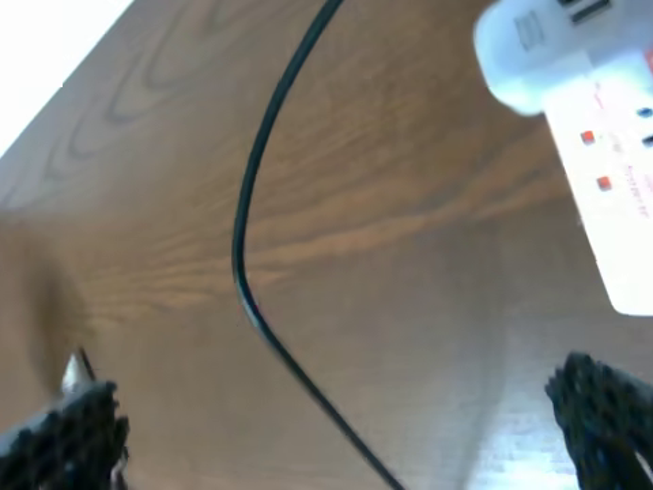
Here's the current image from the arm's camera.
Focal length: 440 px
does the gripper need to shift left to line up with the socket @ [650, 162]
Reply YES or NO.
NO
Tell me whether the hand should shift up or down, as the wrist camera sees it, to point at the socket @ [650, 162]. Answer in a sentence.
In image space, the end effector points at the socket @ [650, 162] after moving up.
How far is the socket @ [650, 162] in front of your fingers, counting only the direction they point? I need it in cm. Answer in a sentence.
The forward offset of the socket @ [650, 162] from the gripper's fingertips along the gripper's pointing direction is 11.2 cm.
